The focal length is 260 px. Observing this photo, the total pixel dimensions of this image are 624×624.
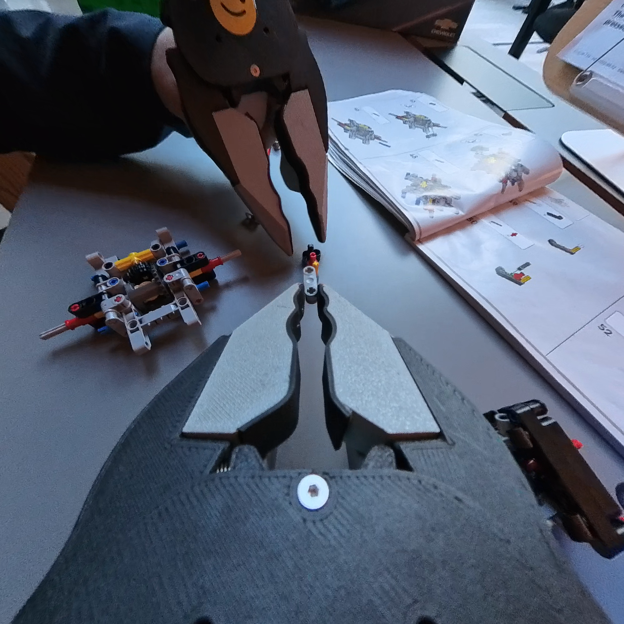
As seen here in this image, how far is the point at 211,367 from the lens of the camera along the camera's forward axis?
0.272 ft

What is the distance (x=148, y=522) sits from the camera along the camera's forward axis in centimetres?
4.6

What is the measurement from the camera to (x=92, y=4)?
14.48 inches

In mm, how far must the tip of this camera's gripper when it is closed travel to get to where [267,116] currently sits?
141

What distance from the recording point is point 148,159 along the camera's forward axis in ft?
0.928

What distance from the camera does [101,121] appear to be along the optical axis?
0.783ft

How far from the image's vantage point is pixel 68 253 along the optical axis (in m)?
0.213

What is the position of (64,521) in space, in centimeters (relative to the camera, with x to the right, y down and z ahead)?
(-12.2, 10.3, 12.9)

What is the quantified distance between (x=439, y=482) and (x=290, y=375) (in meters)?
0.045

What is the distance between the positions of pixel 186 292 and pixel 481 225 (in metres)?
0.265

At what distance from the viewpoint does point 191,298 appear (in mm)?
182

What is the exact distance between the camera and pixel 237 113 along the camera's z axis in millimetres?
164

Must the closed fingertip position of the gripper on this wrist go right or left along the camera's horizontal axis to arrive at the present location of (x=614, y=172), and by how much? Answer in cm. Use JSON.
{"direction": "right", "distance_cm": 35.8}

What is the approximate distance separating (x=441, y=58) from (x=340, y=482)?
70.0 centimetres

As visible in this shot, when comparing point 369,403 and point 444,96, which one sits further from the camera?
point 444,96

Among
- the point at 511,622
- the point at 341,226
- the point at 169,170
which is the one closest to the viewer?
the point at 511,622

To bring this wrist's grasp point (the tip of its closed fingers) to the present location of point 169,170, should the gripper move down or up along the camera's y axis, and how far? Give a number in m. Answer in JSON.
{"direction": "up", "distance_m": 0.134}

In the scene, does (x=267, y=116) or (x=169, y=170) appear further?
(x=169, y=170)

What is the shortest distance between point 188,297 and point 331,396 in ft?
0.476

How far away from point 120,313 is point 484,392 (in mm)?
243

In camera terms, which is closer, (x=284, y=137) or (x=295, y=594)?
(x=295, y=594)

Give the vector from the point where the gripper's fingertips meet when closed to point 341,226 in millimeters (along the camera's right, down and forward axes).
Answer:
(28, -66, 92)

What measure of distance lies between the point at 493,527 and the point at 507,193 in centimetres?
30.1

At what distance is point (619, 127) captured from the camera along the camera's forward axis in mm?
253

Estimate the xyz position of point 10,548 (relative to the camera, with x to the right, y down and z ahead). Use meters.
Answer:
(-0.141, 0.111, 0.123)

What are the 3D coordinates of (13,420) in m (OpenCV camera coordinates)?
(-0.171, 0.062, 0.150)

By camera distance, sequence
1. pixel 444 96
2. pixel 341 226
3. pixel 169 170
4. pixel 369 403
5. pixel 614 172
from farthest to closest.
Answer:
pixel 444 96
pixel 614 172
pixel 169 170
pixel 341 226
pixel 369 403
